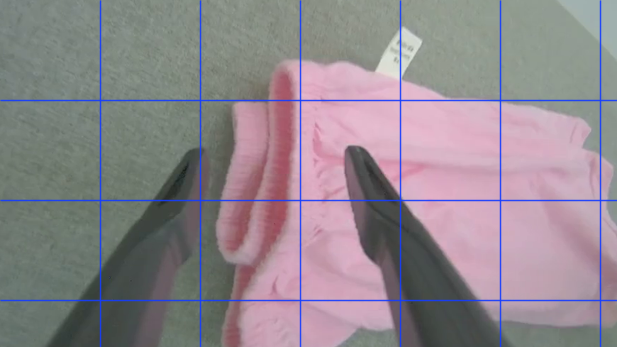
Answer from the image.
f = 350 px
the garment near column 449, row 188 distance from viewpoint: 24 cm
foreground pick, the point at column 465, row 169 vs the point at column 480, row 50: the point at column 465, row 169
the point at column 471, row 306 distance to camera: 7 cm
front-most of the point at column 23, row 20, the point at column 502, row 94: the point at column 23, row 20
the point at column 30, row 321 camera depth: 15 cm
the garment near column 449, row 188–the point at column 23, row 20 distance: 26 cm
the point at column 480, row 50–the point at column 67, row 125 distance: 32 cm
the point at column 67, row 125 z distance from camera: 15 cm
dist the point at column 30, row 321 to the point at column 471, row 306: 18 cm
